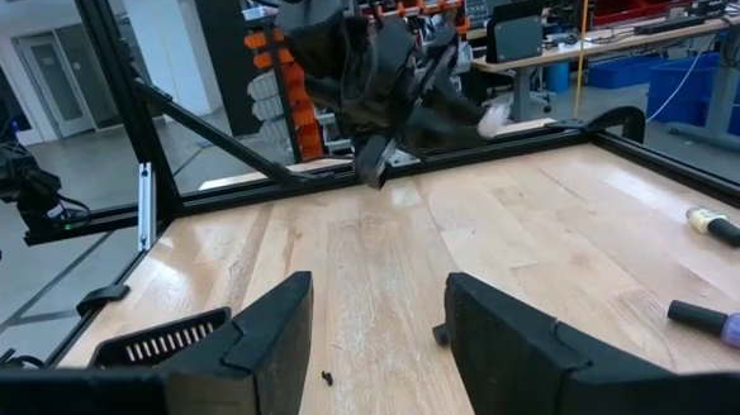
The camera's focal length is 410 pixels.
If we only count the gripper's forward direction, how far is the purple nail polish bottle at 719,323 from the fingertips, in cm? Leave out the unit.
14.5
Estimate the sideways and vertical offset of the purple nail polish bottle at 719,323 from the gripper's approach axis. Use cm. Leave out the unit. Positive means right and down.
[25.6, 11.5]
